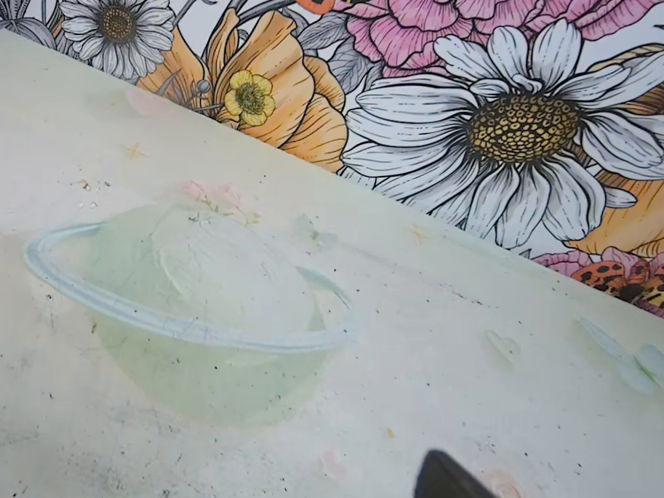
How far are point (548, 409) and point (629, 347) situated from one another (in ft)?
0.680

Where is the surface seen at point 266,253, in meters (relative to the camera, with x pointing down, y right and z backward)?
(0.003, -0.061, -0.443)

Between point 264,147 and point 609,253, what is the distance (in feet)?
1.420

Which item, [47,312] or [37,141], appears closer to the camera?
[47,312]

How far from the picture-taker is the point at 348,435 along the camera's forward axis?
1.180 ft

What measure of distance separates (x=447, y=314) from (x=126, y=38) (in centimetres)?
42.4

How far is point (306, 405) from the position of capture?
35.6 cm

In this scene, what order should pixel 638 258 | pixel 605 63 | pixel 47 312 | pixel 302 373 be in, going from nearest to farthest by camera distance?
pixel 47 312, pixel 302 373, pixel 605 63, pixel 638 258

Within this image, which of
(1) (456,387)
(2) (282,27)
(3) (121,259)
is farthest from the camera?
(2) (282,27)

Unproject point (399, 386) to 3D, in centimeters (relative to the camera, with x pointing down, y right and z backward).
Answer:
(9.7, 4.4, -42.0)

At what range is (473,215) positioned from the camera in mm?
671

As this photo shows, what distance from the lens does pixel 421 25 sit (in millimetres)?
525

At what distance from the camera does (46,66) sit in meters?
0.457

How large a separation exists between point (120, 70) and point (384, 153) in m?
0.321

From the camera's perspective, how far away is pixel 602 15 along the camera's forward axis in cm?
54.2

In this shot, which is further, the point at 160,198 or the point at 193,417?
the point at 160,198

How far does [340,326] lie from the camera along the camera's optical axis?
0.431 metres

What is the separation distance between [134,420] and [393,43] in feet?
1.399

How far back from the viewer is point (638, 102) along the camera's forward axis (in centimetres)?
60.0

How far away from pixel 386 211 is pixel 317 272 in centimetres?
17.7

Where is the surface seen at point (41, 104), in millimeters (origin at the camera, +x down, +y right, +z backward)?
(-131, -277, -412)

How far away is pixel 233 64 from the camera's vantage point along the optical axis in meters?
0.525

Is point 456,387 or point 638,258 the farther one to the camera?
point 638,258
